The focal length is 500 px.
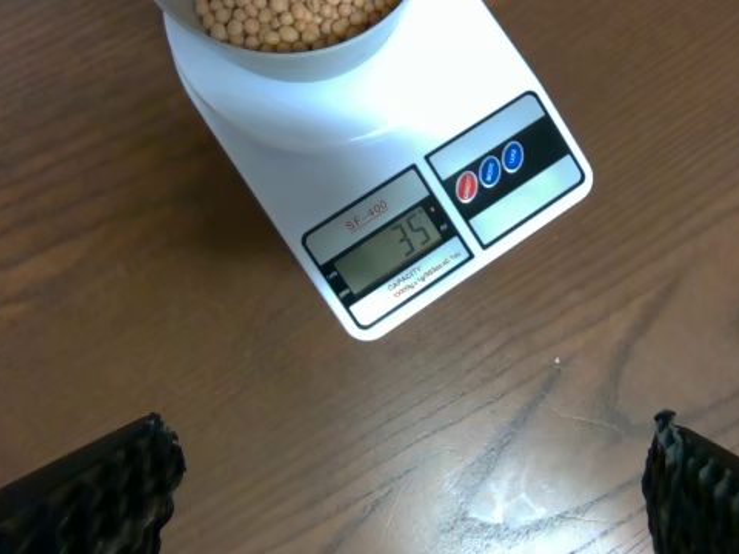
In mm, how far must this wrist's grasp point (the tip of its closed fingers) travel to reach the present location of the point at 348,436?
169

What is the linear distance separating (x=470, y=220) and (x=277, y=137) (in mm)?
100

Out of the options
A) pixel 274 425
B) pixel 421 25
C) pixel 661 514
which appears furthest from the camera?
pixel 274 425

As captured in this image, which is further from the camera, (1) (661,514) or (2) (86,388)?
(2) (86,388)

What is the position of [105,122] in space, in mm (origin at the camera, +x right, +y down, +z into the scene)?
(-138, -81, 275)

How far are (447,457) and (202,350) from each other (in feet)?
0.448

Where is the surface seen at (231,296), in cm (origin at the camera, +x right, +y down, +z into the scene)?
(-7.0, 1.0, 26.5)

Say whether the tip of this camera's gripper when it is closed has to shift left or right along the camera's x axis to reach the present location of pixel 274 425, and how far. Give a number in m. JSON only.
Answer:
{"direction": "left", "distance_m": 0.055}

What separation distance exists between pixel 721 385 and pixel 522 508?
128 mm

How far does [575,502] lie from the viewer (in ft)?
0.821

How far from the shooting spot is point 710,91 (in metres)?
0.269

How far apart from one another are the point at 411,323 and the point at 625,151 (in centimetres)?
15.4

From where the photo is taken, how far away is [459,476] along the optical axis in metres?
0.253

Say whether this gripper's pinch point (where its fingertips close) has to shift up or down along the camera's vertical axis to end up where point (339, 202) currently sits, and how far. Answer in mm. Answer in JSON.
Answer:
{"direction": "up", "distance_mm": 70}

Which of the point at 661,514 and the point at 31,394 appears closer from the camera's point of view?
the point at 661,514

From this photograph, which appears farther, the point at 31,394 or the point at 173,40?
the point at 31,394

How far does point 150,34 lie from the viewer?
10.98 inches

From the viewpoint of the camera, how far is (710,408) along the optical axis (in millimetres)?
253

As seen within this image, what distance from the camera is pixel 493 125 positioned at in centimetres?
24.9

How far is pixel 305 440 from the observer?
257mm

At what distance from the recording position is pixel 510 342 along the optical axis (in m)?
0.259

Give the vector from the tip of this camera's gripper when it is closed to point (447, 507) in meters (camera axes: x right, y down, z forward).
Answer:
(0.032, 0.084, 0.157)

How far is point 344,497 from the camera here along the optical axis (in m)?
0.254

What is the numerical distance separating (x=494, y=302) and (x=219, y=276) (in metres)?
0.144

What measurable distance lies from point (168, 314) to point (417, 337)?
12.8 cm

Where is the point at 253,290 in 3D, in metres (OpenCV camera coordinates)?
(-0.059, 0.007, 0.265)

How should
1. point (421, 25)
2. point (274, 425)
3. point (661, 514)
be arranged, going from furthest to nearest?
point (274, 425)
point (421, 25)
point (661, 514)
